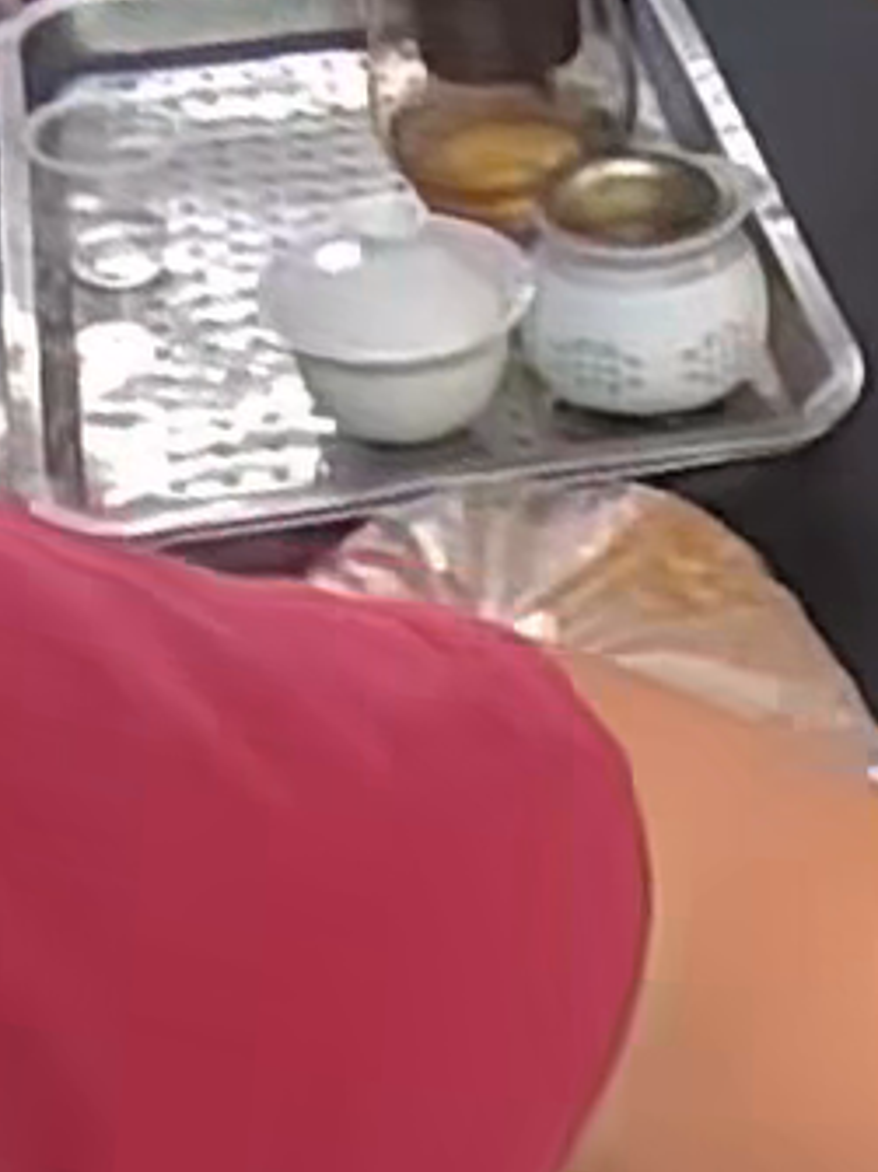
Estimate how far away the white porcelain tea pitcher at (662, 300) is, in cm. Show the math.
Endpoints: (647, 145), (647, 420)
Actual size ≈ 8.7 cm
Apparent size = 420 - 145 = 275 px
Focal length ≈ 2420 px
Depth = focal length · actual size / apparent size = 2420 · 8.7 / 275 = 76.6 cm
